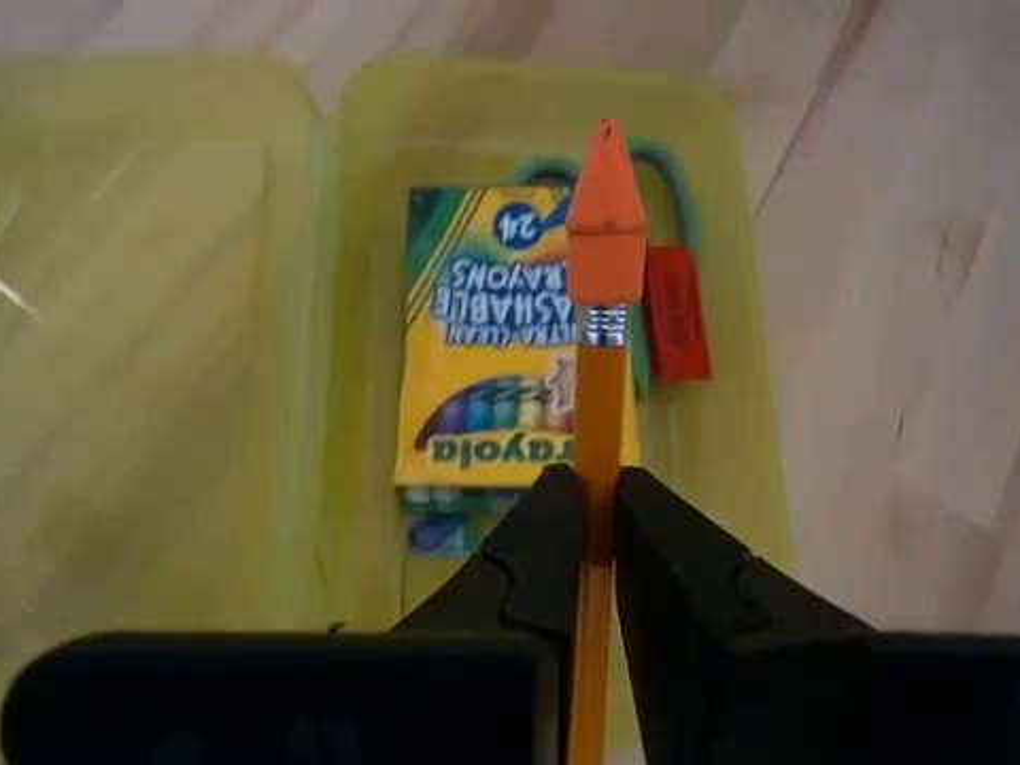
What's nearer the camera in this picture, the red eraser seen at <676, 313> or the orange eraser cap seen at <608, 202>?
The orange eraser cap
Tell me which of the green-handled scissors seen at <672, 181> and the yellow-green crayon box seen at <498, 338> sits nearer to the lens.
The yellow-green crayon box
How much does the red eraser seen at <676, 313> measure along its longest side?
48 mm
